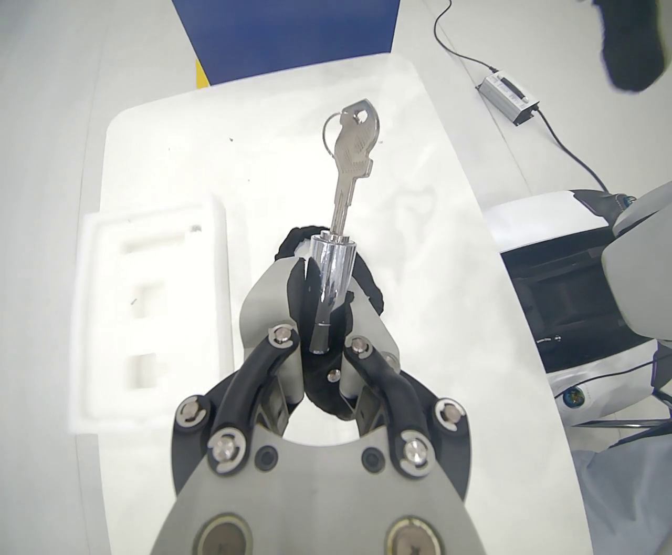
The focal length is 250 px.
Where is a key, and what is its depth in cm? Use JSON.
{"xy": [360, 126], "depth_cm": 10.0}
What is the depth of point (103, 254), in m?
0.343
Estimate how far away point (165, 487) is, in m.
0.293
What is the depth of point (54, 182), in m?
1.155
